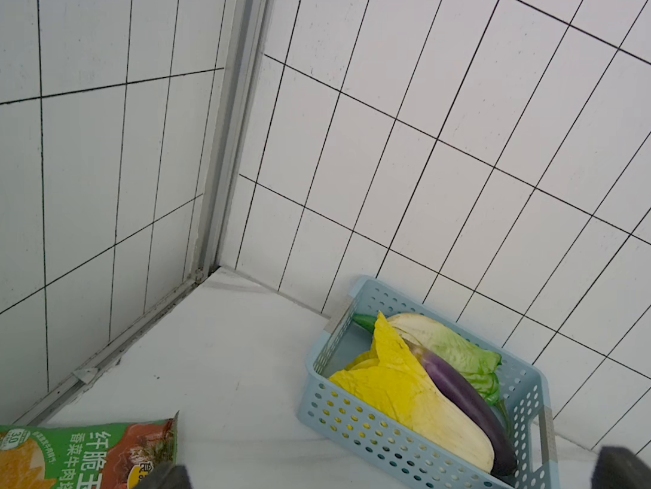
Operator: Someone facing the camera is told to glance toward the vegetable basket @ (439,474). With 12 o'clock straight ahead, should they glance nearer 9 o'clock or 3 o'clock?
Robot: 9 o'clock
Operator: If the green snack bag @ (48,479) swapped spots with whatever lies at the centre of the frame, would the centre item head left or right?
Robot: Left
